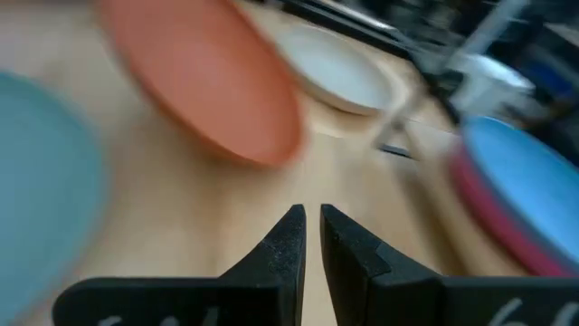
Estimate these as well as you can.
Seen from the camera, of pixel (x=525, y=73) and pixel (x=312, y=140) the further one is pixel (x=525, y=73).
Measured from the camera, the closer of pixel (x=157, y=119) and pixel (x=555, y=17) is pixel (x=157, y=119).
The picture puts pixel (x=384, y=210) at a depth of 11.0 inches.
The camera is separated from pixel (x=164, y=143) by 8.7 inches.
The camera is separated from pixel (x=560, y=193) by 12.1 inches.
